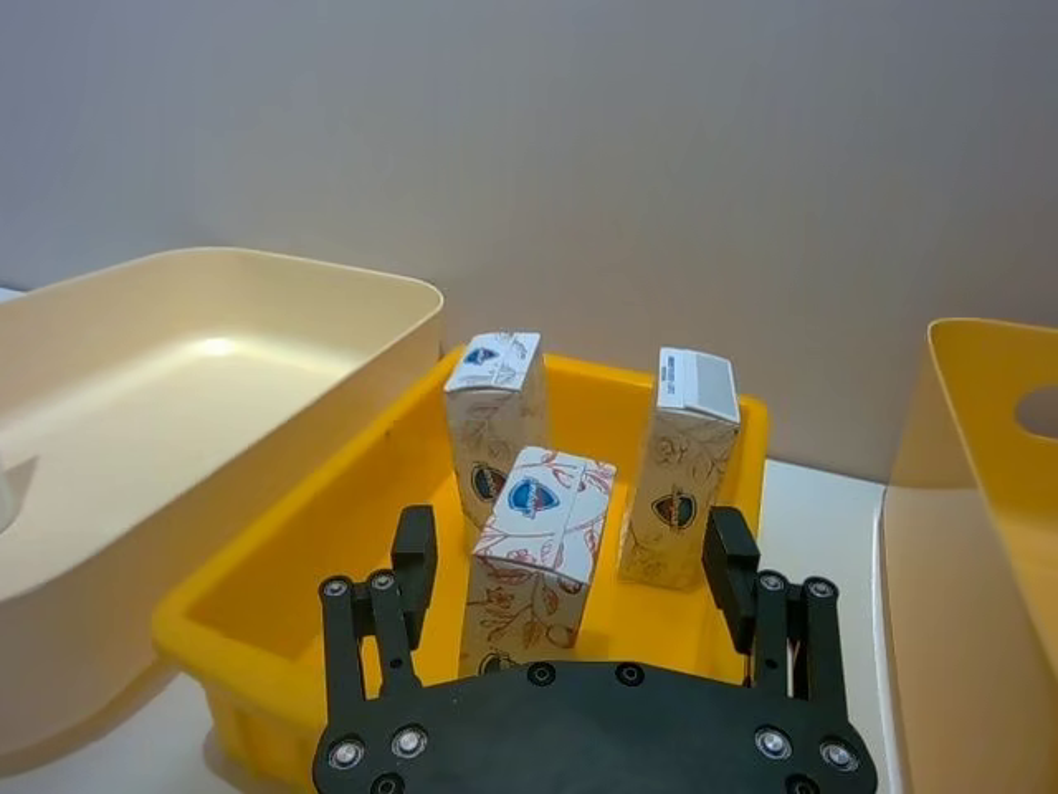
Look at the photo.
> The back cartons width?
3.3 cm
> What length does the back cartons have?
11.4 cm
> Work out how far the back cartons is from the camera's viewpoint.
27.8 cm
